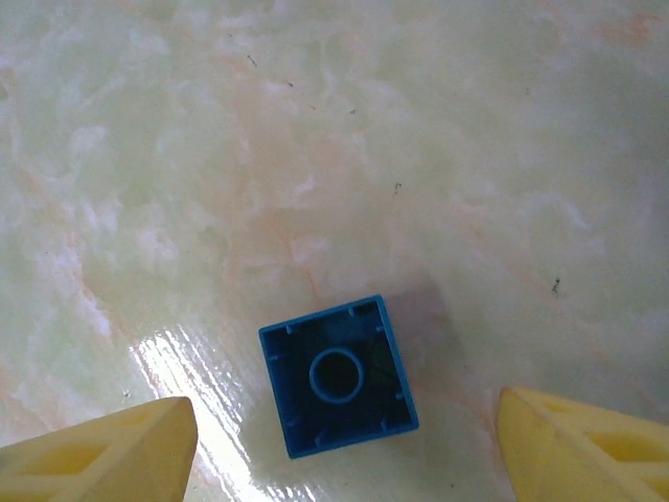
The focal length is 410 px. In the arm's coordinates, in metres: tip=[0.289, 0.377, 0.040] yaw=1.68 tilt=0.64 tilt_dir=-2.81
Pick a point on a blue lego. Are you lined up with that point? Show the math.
Blue lego: at (338, 389)
Spot straight below the gripper: (352, 402)
Gap right in the image ≈ -0.004 m
Gap up in the image ≈ 0.003 m
Image right, in the arm's axes = (cos(yaw), sin(yaw)) = (cos(1.68), sin(1.68)) = (-0.109, 0.994)
Image up, in the arm's axes = (-sin(yaw), cos(yaw)) = (-0.994, -0.109)
Move = gap right × image right + gap up × image up = -0.004 × (-0.109, 0.994) + 0.003 × (-0.994, -0.109) = (-0.003, -0.004) m
Target = tip + move = (0.289, 0.377) + (-0.003, -0.004) = (0.286, 0.373) m
Distance to move = √((-0.003)² + (-0.004)²) = 0.005 m
Lined up (within 0.02 m)? 0.005 < 0.02, so yes
